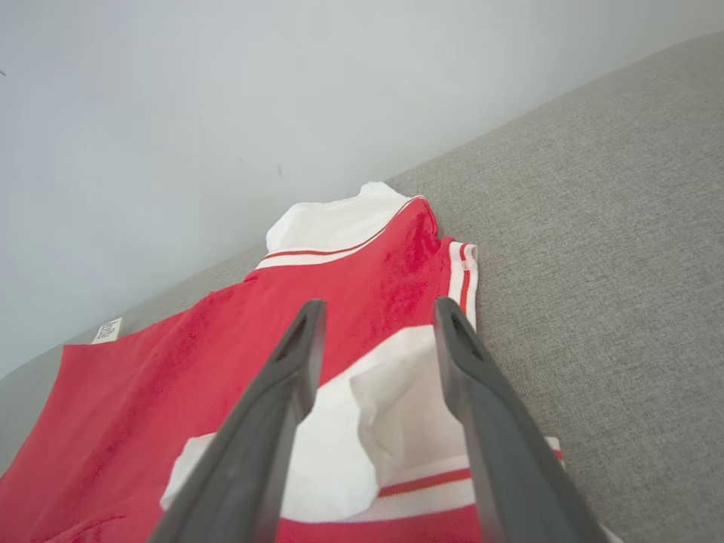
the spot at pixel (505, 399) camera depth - 0.072 meters
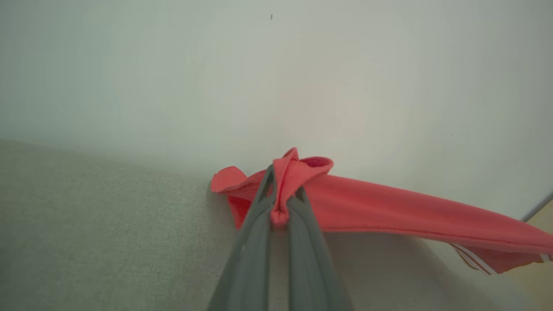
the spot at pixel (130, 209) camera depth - 0.209 meters
